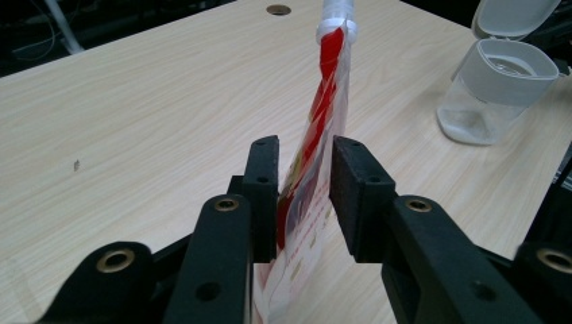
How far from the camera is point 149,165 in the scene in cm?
31.8

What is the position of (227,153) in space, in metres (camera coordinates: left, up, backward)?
(0.067, 0.010, -0.337)

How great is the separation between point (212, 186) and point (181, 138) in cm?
8.2

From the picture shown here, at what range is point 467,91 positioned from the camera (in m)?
0.334

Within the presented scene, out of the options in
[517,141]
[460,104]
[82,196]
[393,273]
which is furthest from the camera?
[517,141]

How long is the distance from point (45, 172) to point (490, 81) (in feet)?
1.562

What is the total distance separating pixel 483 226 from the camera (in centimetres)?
29.9

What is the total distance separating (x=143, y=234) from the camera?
270 millimetres

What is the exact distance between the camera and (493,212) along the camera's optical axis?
310 mm

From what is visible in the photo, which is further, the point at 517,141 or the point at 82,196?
the point at 517,141

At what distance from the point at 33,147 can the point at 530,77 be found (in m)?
0.532

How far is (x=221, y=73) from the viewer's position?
43.2cm

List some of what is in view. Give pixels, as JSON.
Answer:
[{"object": "pouch", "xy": [317, 155]}]

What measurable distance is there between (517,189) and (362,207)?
0.351 metres

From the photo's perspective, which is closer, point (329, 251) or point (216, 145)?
point (329, 251)

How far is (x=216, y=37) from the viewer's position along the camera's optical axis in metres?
0.497

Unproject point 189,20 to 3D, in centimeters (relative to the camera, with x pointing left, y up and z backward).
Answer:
(17.4, 25.5, -52.6)

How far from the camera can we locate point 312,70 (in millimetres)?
453
